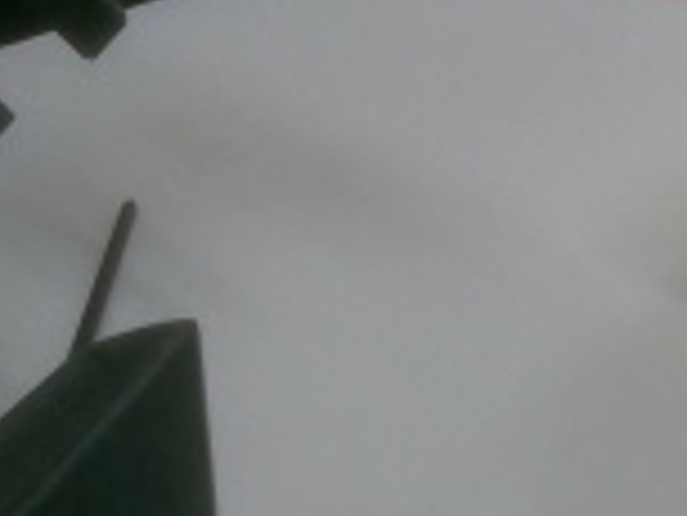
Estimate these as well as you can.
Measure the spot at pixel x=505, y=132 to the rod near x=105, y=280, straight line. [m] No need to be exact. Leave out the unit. 0.18
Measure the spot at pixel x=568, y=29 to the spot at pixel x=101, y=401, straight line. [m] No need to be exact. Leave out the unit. 0.47
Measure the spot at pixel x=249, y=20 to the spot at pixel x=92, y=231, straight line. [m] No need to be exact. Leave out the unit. 0.22
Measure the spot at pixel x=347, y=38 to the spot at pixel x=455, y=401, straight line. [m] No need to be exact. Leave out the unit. 0.29
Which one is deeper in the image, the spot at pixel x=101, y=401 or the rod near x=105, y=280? rod near x=105, y=280
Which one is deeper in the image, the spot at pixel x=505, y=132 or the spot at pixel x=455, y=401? spot at pixel x=505, y=132
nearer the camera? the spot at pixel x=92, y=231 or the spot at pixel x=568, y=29 spot at pixel x=92, y=231
